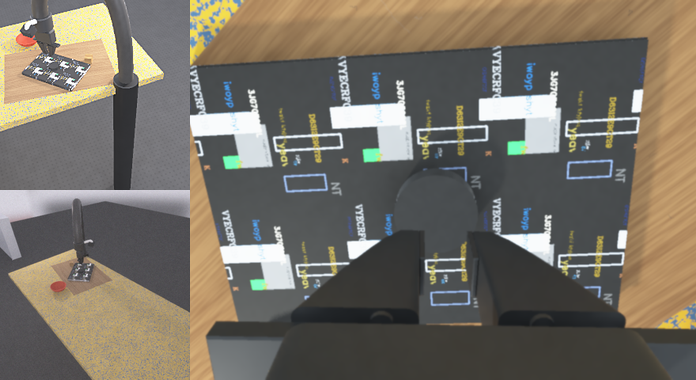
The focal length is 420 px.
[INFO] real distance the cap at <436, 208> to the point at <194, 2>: 15 cm
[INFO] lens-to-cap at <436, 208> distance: 20 cm
